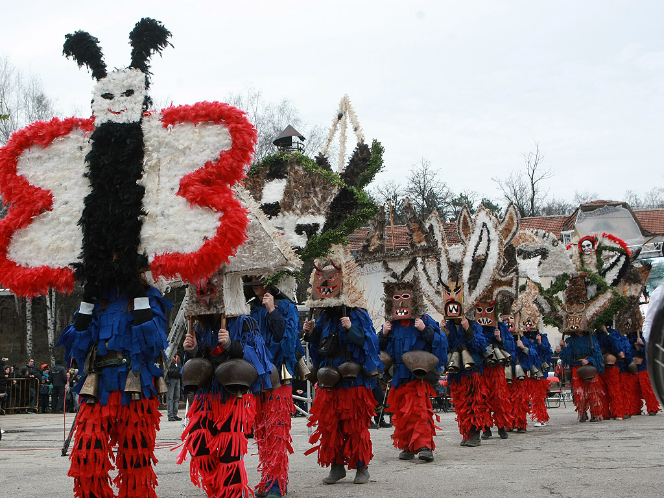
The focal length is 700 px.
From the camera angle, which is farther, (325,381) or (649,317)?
(325,381)

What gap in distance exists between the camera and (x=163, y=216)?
486 centimetres

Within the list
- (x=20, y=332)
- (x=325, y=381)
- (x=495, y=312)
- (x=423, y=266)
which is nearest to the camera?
(x=325, y=381)

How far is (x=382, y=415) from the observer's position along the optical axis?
44.7 feet

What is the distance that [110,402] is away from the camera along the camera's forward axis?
4.69 meters

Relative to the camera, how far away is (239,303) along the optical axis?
17.7 ft

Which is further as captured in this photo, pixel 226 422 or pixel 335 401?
pixel 335 401

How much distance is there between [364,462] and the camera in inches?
254

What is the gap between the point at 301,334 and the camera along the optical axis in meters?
9.59

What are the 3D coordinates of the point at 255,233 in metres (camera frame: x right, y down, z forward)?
(-0.57, -0.12, 5.25)

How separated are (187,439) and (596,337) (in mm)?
9689

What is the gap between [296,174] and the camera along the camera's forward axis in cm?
654

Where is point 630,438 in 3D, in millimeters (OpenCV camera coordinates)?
(3991, 2535, 9391)

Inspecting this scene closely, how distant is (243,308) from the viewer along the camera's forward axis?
5.44 metres

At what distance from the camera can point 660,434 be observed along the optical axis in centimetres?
987

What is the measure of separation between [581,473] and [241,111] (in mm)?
4532

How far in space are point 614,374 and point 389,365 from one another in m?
6.93

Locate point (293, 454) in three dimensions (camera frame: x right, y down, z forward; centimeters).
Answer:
(-48, 254, 866)

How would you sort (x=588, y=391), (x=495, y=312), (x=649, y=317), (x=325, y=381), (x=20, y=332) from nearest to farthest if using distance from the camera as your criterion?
(x=649, y=317), (x=325, y=381), (x=495, y=312), (x=588, y=391), (x=20, y=332)

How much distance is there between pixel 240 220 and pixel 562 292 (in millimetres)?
9180

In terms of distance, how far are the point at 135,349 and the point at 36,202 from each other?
132 centimetres

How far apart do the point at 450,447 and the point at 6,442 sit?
6921mm

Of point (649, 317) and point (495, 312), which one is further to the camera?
point (495, 312)
